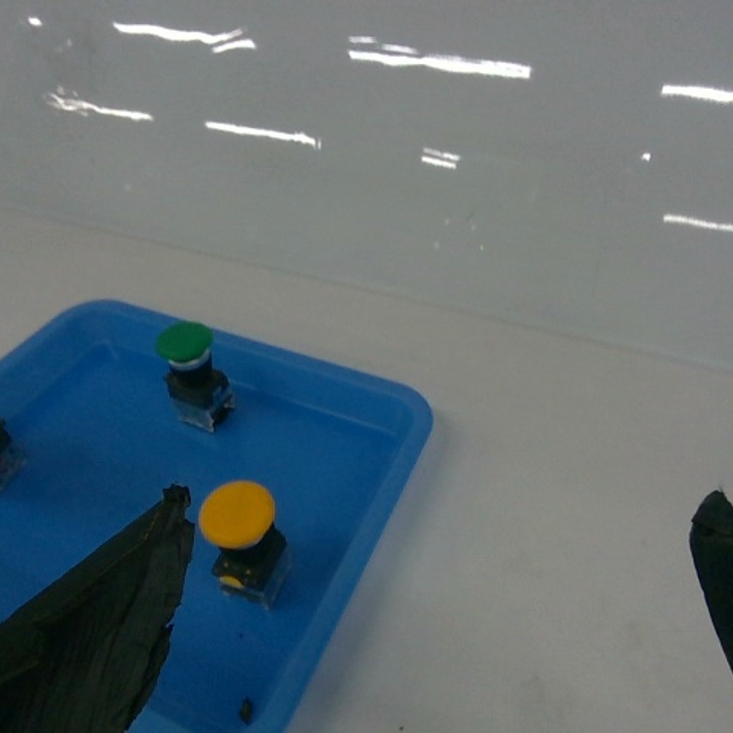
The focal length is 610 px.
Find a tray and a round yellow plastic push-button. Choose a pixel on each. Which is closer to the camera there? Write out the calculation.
Tray: pixel (332, 435), depth ≈ 44.3 cm
Round yellow plastic push-button: pixel (237, 515), depth ≈ 30.4 cm
Depths: 30.4 < 44.3
Closer: round yellow plastic push-button
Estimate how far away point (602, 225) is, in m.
0.51
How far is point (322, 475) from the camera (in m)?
0.42
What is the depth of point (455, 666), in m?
0.33
